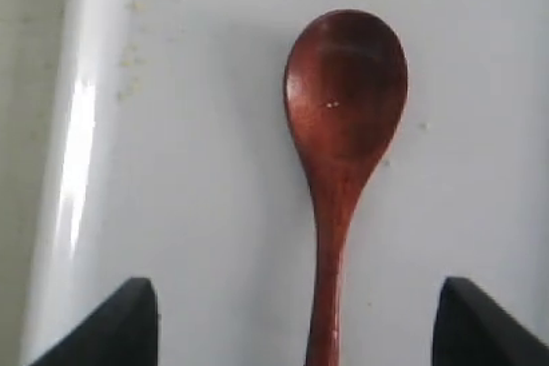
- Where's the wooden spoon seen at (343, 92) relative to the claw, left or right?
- Right.
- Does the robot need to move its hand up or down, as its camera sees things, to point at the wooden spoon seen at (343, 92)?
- Up.
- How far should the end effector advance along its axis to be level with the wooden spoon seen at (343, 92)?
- 11.3 centimetres.
